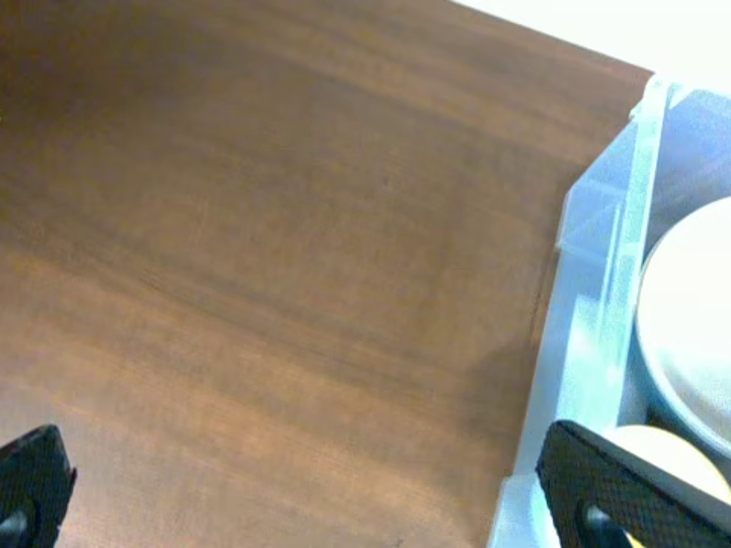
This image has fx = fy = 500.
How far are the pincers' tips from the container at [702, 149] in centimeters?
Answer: approx. 43.2 centimeters
